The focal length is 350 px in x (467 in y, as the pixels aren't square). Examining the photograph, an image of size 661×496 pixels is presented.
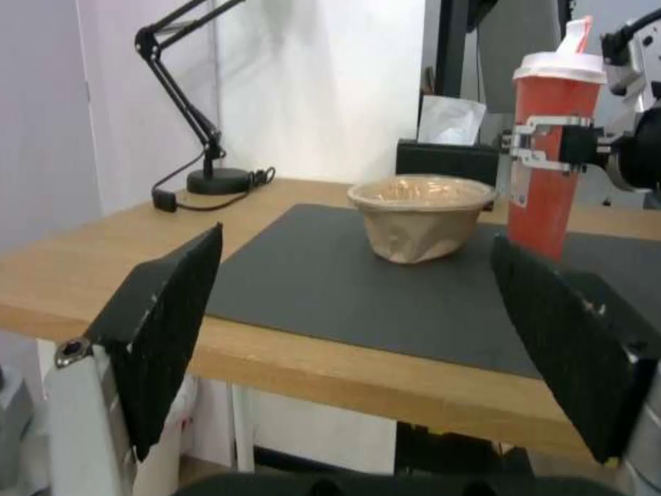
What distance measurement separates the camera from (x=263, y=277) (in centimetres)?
41.7

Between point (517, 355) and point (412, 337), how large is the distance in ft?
0.294

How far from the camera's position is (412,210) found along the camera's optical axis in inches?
15.73

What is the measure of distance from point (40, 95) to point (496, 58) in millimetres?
1945

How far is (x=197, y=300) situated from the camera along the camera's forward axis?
11.4 centimetres

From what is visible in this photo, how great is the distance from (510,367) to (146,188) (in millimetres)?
1022

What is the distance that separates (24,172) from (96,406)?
1060 mm

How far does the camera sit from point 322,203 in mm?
711

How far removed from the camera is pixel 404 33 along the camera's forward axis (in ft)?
2.663

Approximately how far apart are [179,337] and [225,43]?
94.2 cm

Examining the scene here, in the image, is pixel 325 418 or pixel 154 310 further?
pixel 325 418

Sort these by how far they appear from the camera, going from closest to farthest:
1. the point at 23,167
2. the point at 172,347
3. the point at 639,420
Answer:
1. the point at 639,420
2. the point at 172,347
3. the point at 23,167

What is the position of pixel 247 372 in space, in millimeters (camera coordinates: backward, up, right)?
(-303, -81, -72)

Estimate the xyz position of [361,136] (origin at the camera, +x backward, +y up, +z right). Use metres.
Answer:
(-0.880, 0.209, 0.079)

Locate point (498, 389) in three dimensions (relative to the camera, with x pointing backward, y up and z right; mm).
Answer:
(-269, -82, 130)

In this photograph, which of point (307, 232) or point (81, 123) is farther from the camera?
point (81, 123)

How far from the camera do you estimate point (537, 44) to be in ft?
5.223

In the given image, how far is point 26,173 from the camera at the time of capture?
0.846 metres

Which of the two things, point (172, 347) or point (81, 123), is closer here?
point (172, 347)

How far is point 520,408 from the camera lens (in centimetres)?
25.3

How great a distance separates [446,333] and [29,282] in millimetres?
458

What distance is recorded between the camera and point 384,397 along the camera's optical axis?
0.903 feet

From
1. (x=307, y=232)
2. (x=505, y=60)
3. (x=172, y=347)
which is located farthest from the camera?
(x=505, y=60)
